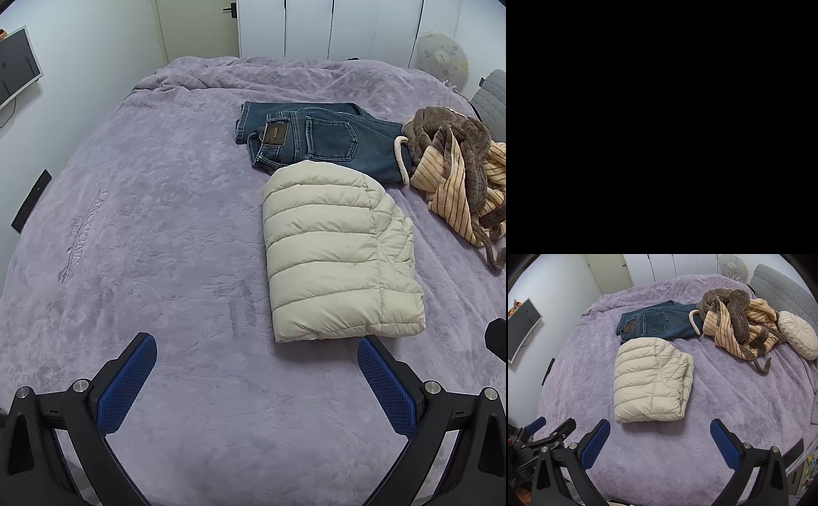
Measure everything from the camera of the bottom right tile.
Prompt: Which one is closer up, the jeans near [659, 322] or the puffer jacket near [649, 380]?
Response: puffer jacket

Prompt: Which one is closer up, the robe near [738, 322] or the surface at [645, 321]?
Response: robe near [738, 322]

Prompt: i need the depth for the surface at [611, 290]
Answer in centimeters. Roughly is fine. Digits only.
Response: 189

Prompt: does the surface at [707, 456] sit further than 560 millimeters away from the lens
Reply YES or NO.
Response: NO.

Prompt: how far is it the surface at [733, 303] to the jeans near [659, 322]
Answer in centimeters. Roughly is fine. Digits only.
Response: 36

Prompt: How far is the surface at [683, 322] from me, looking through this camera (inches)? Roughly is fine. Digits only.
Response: 20

